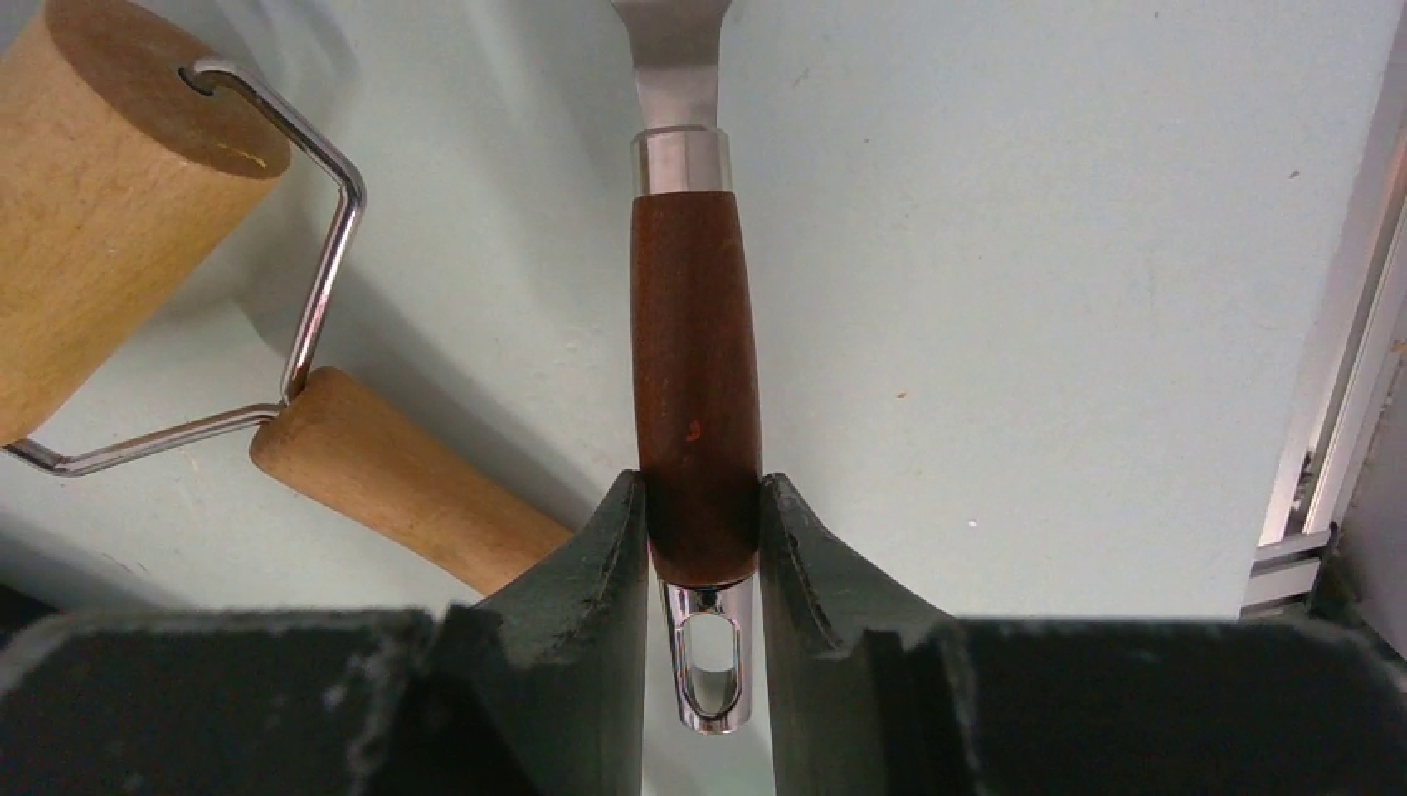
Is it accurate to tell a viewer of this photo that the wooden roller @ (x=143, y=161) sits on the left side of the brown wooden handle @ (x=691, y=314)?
yes

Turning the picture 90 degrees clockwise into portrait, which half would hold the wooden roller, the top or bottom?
top

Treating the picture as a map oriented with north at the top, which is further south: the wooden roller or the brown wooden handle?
the brown wooden handle

